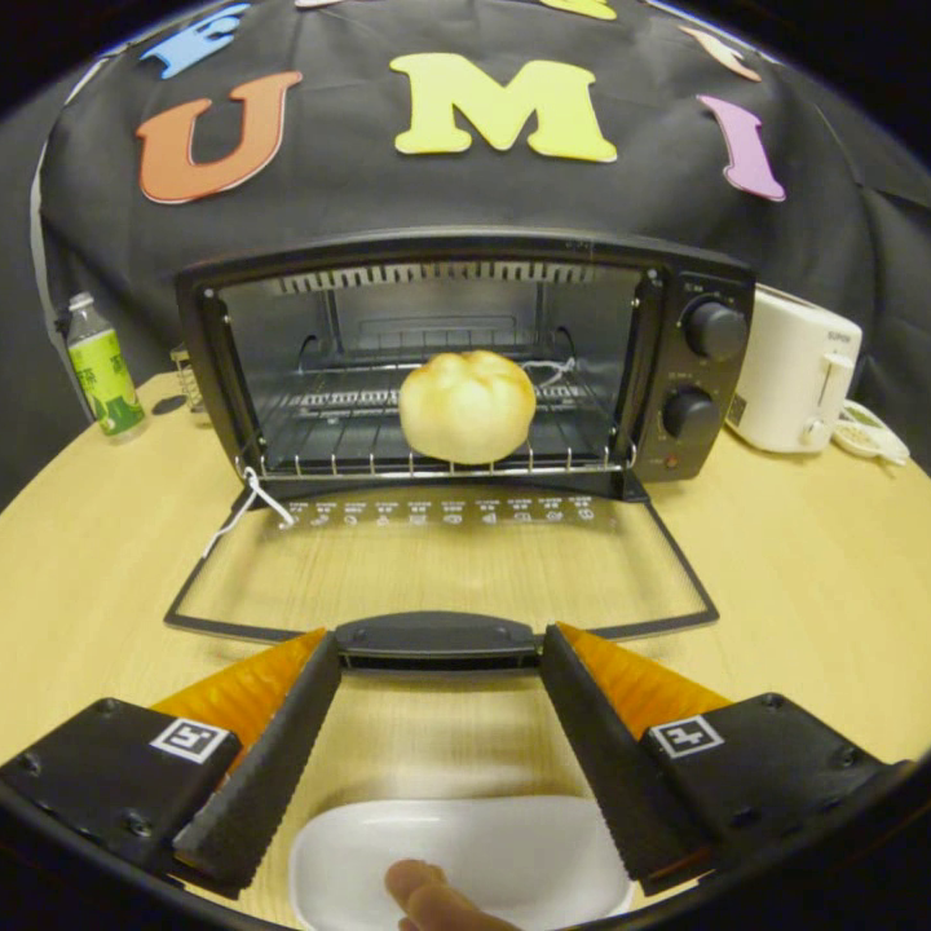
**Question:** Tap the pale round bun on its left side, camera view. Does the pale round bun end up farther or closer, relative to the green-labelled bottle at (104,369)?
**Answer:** Farther.

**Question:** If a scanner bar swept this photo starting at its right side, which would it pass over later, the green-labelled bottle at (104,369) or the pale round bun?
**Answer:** The green-labelled bottle.

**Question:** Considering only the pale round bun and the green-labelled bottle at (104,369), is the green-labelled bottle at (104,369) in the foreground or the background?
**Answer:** The background.

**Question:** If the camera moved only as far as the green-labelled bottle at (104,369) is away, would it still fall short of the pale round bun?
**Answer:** No.

